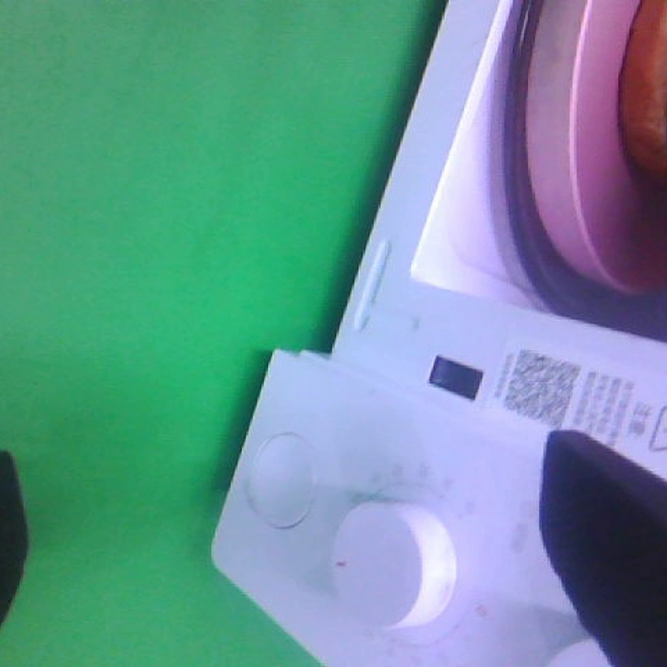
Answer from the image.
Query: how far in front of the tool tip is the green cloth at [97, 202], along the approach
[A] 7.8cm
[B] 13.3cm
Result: B
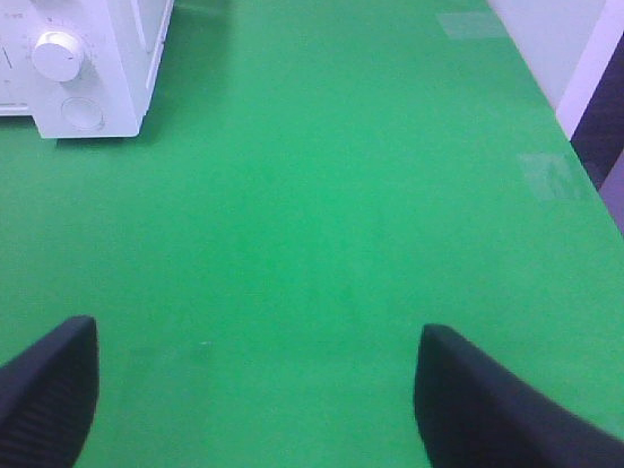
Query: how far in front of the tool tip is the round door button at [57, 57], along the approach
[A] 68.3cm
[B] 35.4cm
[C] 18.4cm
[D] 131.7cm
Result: B
